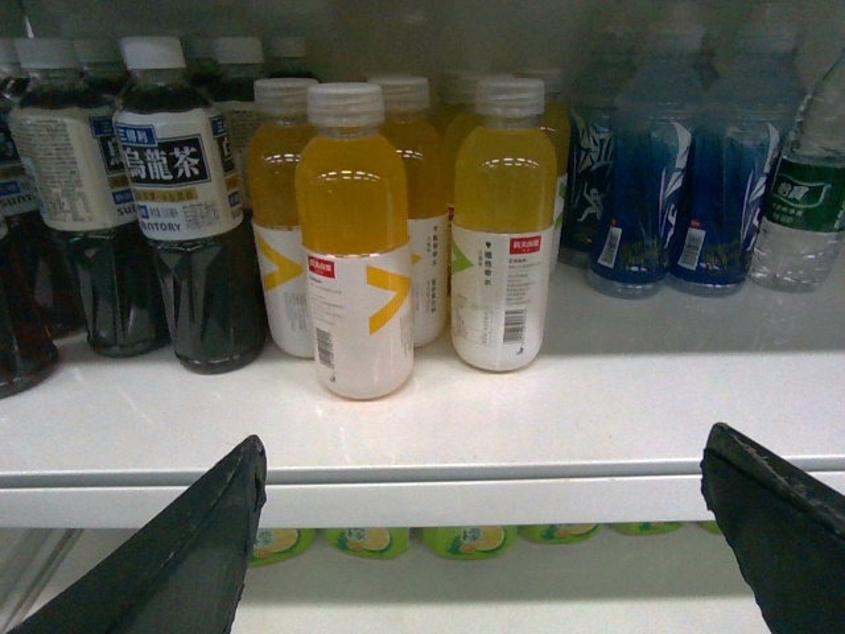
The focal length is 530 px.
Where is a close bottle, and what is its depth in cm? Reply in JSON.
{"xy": [172, 131], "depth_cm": 28.8}
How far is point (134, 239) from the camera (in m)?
0.353
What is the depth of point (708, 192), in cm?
43.7
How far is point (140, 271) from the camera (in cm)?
36.3
